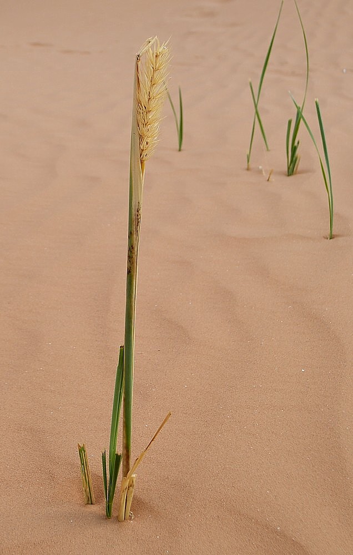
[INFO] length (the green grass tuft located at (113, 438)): 224 millimeters
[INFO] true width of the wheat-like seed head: 32 millimeters
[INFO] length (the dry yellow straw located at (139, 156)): 528 millimeters
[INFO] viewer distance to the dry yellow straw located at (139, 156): 938 millimeters
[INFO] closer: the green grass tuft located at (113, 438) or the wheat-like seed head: the wheat-like seed head
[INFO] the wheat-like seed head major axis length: 139 millimeters
